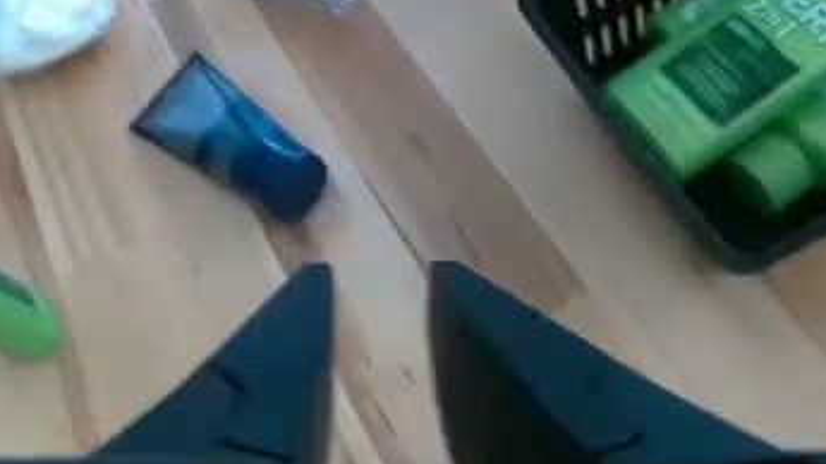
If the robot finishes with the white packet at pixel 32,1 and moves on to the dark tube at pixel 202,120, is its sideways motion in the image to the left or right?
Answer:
right
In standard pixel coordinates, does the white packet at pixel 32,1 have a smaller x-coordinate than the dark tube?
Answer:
yes
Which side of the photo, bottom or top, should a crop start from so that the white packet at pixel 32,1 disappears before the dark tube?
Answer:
top
